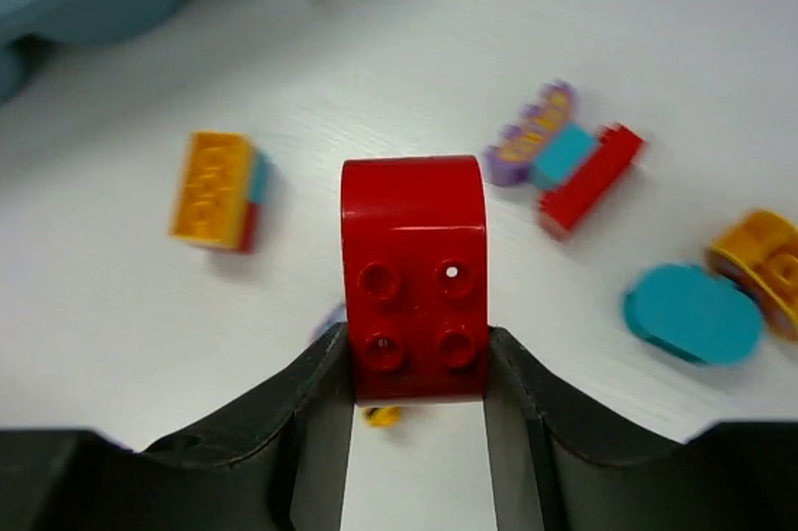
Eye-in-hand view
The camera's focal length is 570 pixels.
If this image were projected onto a thin screen and watched from in front of the screen, would the orange-yellow brick at column 219, row 190 appear to the left or right of the red lego at column 411, row 276?
Options: right | left
left
Suppose the red lego at column 411, row 276 is centered in the frame; which way should the camera turn to center the orange-yellow brick at column 219, row 190 instead, right or left?
Options: right | left
left
If detections are sorted by top-left-origin y in descending order, which comes first, the red lego at column 411, row 276 or the orange-yellow brick at column 219, row 190?
Options: the orange-yellow brick | the red lego
the red lego
